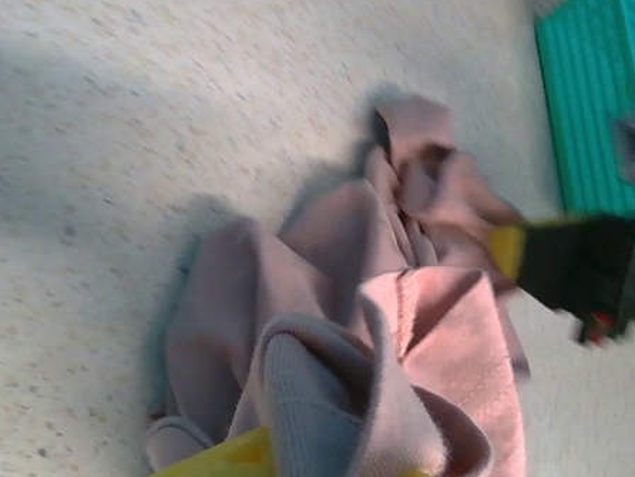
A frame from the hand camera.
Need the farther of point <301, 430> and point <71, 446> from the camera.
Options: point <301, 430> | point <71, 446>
point <71, 446>
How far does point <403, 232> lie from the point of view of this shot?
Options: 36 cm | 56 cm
36 cm
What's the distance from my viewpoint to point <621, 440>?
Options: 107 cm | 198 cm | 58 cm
58 cm
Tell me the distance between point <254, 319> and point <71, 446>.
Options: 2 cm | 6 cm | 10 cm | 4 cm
10 cm
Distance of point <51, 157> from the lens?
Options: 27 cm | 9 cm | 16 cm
27 cm
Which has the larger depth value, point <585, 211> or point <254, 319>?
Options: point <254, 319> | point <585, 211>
point <585, 211>
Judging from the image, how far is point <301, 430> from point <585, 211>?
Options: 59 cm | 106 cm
59 cm
